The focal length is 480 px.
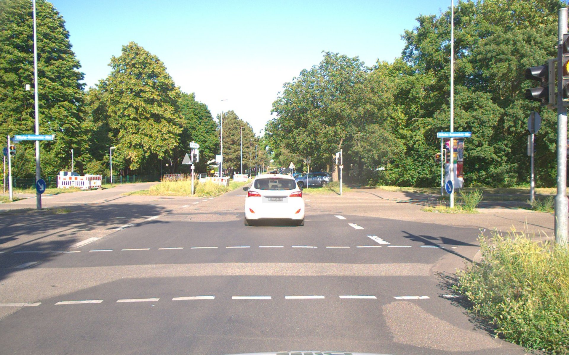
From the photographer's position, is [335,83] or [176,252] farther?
[335,83]

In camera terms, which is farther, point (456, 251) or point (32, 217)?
point (32, 217)

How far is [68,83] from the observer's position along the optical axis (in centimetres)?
4802

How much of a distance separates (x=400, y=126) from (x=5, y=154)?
33156 mm

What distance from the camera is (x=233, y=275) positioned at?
23.6 feet

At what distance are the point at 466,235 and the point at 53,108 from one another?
4400 cm

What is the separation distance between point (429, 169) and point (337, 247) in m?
35.6

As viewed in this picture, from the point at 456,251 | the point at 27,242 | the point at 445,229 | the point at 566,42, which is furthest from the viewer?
the point at 445,229

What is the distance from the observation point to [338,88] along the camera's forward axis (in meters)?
39.3

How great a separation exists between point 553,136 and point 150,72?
48594mm

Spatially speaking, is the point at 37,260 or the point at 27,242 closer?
the point at 37,260

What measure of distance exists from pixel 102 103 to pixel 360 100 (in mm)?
39003

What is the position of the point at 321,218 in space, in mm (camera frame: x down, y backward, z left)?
(1470, -16892, -1142)

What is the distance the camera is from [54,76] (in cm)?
4604

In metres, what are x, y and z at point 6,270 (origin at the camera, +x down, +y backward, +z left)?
(1.52, -7.94, 4.68)

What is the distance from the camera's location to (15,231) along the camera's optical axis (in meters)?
13.0

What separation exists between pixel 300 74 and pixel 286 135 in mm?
5467

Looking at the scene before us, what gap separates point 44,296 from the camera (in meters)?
6.19

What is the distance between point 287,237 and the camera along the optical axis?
38.0 ft

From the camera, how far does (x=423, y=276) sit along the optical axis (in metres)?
7.45

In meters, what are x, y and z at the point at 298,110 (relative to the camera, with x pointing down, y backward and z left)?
(-5.10, -39.84, -0.80)

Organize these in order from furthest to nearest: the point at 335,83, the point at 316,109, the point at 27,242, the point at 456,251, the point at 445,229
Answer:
the point at 316,109 → the point at 335,83 → the point at 445,229 → the point at 27,242 → the point at 456,251

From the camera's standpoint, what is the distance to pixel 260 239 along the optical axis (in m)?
11.3
